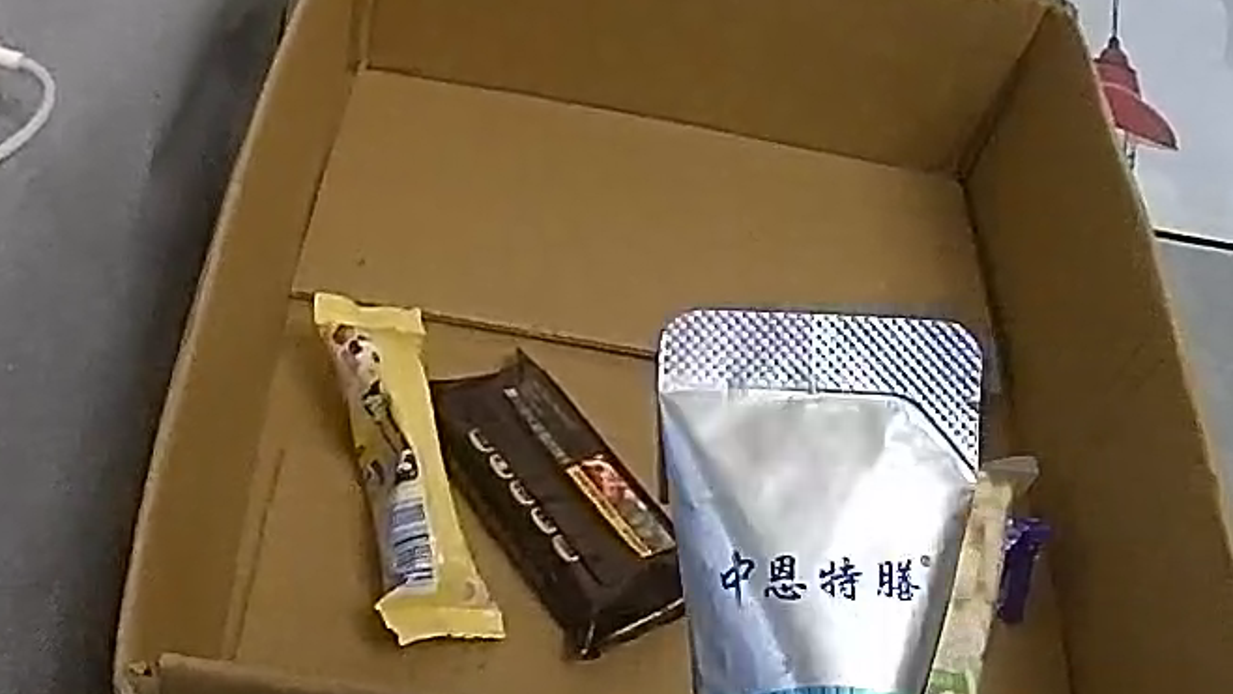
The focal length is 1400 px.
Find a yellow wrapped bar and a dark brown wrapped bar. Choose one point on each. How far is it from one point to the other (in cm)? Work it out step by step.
Yellow wrapped bar: at (399, 496), depth ~ 39.1 cm
Dark brown wrapped bar: at (562, 511), depth ~ 41.6 cm
Difference in the image plane ~ 4.4 cm
Depth difference = 41.6 - 39.1 = 2.5 cm
Total distance = sqrt(difference in the image plane**2 + depth difference**2) = sqrt(4.4**2 + 2.5**2) = 5.1 cm
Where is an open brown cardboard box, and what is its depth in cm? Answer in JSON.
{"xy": [1138, 343], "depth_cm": 44.0}
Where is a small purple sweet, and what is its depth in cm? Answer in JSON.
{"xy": [1022, 562], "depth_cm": 46.0}
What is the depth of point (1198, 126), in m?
0.691
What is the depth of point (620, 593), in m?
0.404
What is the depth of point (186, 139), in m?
0.410
